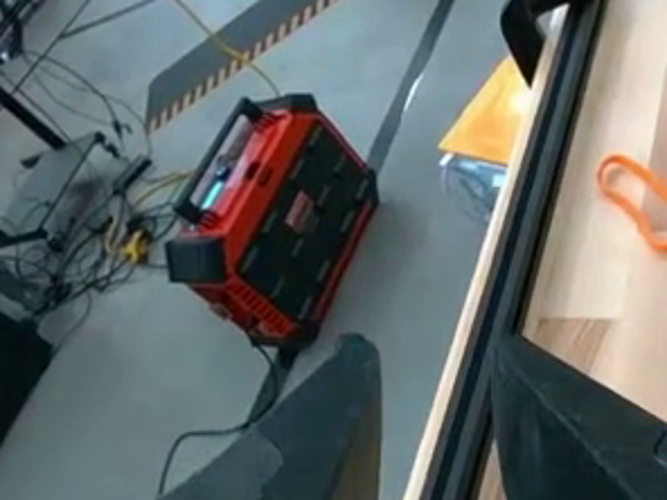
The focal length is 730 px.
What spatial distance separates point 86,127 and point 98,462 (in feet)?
6.505

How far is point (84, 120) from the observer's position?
3.583 meters

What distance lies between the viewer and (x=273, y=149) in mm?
1653

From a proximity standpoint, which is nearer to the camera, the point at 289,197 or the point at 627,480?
the point at 627,480

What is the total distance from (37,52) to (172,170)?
2542mm

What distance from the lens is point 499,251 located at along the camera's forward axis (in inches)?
16.37

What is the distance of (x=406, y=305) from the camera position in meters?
1.665

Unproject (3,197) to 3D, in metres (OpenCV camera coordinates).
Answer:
(-1.511, -0.244, 3.419)

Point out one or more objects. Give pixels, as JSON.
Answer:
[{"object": "orange band", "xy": [643, 201]}]

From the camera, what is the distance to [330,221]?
5.858 feet

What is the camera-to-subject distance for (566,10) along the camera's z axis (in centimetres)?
51.7

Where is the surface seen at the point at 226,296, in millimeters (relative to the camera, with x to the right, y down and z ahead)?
(-234, 101, 1631)

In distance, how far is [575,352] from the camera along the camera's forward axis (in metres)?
0.367

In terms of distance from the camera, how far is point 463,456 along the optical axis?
35.3 centimetres

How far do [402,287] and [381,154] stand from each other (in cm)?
51.9

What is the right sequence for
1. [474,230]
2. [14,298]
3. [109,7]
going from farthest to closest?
[109,7] > [14,298] > [474,230]

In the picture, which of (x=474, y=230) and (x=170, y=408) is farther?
(x=170, y=408)

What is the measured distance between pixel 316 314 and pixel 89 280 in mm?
1248
